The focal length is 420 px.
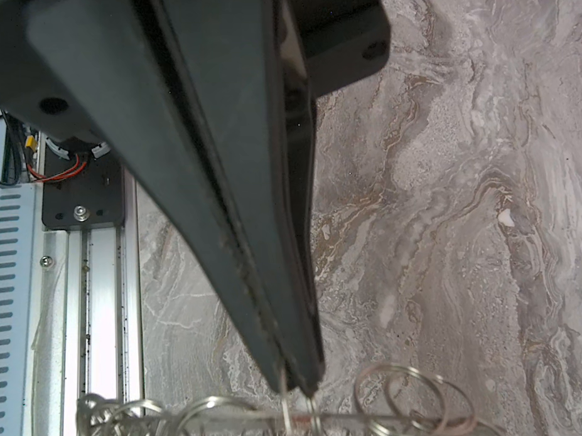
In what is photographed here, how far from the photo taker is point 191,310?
379mm

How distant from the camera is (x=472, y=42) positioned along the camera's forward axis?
1.935 feet

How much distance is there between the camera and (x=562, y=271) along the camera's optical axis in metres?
0.44

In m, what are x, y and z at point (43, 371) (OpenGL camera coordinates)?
(-0.202, -0.119, -0.342)

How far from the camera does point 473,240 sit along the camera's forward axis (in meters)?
0.45

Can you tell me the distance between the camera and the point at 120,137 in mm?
80

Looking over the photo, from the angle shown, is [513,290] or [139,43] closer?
[139,43]

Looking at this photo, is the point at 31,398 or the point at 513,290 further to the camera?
the point at 513,290

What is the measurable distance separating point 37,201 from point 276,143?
0.41 meters

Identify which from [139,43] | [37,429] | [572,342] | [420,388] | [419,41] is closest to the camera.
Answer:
[139,43]

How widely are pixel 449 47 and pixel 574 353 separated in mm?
386

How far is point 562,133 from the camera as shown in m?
0.53

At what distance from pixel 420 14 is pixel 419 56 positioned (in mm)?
74

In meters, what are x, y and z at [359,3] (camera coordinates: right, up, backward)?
(0.018, 0.053, -0.119)

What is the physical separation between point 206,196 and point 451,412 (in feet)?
1.19

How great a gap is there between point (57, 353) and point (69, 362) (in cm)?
1.3

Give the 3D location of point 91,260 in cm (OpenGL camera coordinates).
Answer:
(-18.2, -3.8, -39.2)

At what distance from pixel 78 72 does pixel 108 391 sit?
12.79 inches

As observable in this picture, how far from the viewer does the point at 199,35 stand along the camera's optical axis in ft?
0.26

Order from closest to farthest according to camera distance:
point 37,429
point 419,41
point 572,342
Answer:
1. point 37,429
2. point 572,342
3. point 419,41

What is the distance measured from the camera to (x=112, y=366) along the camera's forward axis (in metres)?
0.35

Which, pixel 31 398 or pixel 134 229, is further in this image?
pixel 134 229

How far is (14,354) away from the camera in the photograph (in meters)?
0.35
